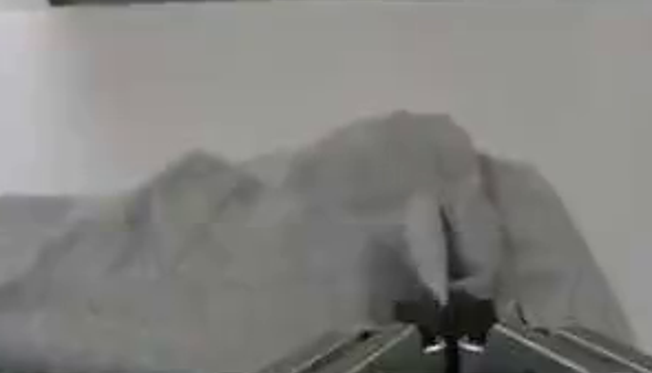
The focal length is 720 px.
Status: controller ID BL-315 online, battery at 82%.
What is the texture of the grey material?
It looks soft and crumpled, with folds and creases.
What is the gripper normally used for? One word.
Grasping
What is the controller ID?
The controller ID is BL-315.
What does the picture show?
A rumpled piece of grey fabric lies in front of a pale background, with dark gripper parts at the bottom edge.
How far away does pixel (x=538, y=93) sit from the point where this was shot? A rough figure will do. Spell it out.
thirty-nine centimetres
